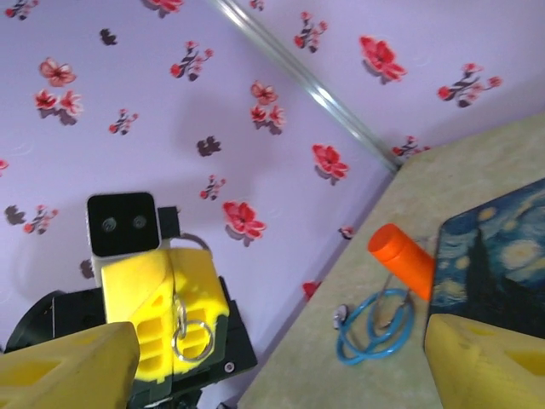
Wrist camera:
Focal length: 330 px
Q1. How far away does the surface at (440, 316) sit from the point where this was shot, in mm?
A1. Maybe 87 mm.

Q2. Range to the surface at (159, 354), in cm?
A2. Looks like 14 cm.

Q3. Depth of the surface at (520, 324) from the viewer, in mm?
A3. The depth is 240 mm.

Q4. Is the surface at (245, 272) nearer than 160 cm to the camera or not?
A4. yes

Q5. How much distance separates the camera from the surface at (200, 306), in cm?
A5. 14 cm, roughly.

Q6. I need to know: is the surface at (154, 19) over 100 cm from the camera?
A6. no

